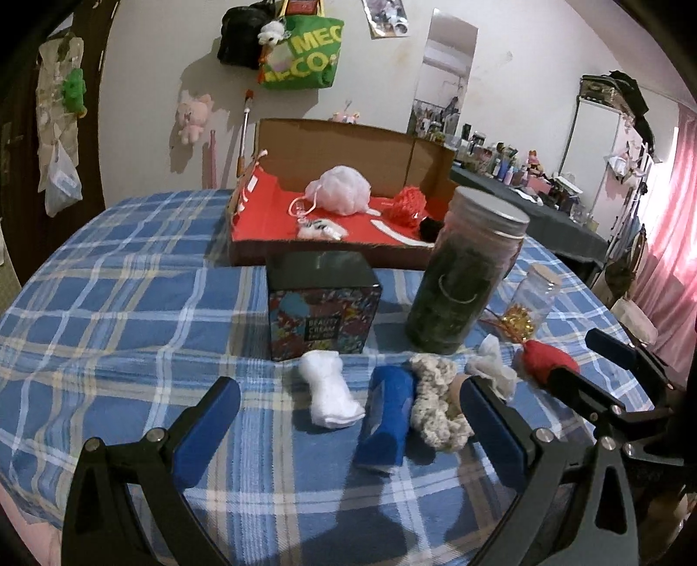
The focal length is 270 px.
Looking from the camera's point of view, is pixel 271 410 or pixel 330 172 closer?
pixel 271 410

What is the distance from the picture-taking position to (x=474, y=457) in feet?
0.464

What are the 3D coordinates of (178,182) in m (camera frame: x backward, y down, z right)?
(-1.110, -0.638, -0.911)

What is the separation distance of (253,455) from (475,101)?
1.726 m

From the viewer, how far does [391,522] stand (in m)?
0.107

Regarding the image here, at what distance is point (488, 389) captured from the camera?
0.092m

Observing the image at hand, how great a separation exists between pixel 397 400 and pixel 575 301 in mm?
415

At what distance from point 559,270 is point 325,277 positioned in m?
0.515

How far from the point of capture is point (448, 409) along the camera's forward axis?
0.153 m

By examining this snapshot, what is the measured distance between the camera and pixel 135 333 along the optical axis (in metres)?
0.165

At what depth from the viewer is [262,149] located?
0.383m

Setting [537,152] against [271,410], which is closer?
[271,410]

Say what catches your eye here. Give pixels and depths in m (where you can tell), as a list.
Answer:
- black printed box (322, 305): 0.155 m
- pink mesh puff (342, 196)
- back wall (377, 76): 0.958 m
- white rolled cloth (328, 392): 0.145 m
- blue roll (385, 418): 0.146 m

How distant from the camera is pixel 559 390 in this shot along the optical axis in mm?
108

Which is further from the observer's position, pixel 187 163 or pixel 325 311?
pixel 187 163

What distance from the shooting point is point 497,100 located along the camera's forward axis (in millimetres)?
1061

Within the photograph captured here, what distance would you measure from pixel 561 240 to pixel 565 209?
42.9cm

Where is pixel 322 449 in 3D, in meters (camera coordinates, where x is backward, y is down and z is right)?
(-0.138, 0.085, -0.016)
